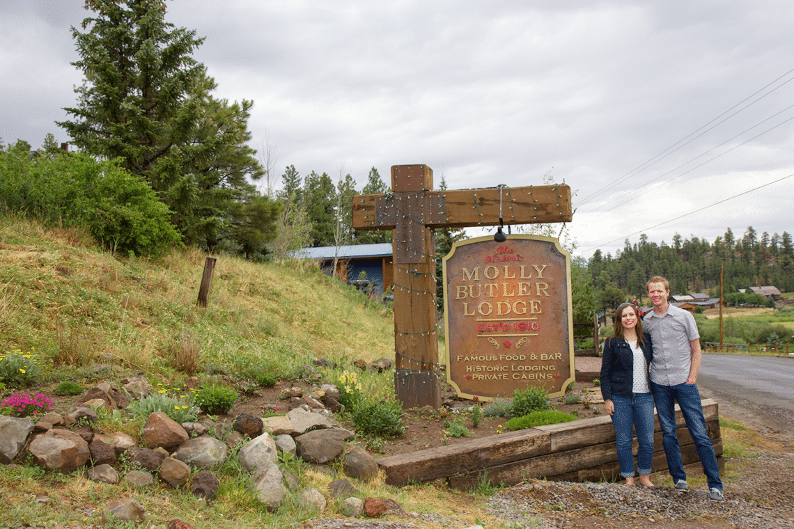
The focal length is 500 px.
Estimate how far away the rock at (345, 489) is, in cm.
363.7
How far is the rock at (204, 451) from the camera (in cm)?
368.6
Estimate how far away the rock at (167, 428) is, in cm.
373.0
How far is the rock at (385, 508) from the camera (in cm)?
345.5
